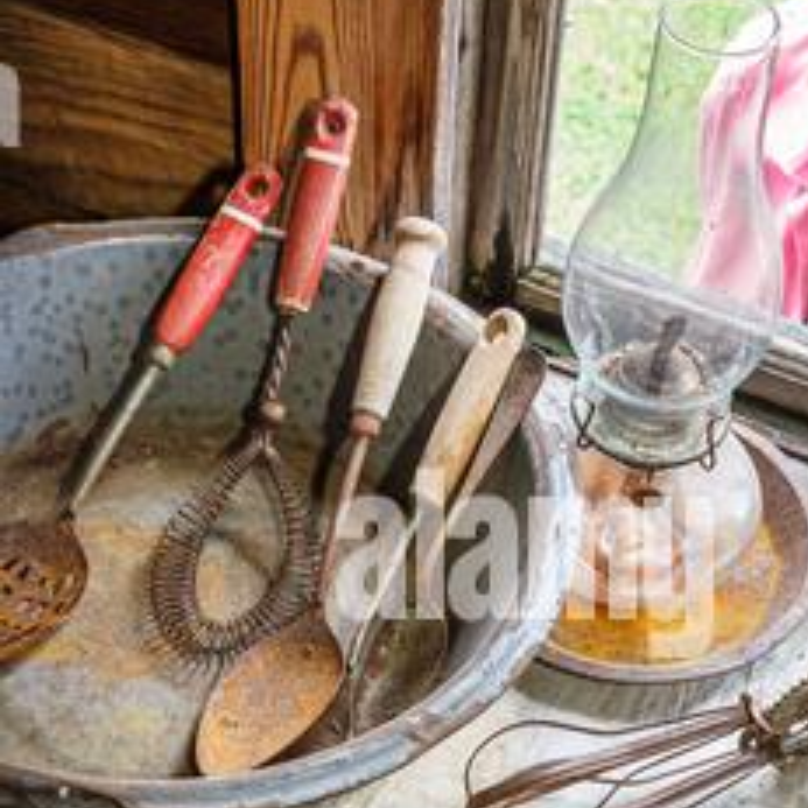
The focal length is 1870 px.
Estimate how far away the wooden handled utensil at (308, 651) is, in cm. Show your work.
Edge pixels: (438, 226), (217, 779)
True span: about 35.2 cm
Span in pixels = sqrt((438 - 217)^2 + (779 - 226)^2) = 596 px
Distance = focal length * true span / span in pixels = 1870 * 35.2 / 596 = 110.4 cm
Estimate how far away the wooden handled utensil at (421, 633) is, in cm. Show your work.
Edge pixels: (518, 313), (339, 742)
True span: about 27.8 cm
Span in pixels = sqrt((518 - 339)^2 + (742 - 313)^2) = 465 px
Distance = focal length * true span / span in pixels = 1870 * 27.8 / 465 = 111.8 cm
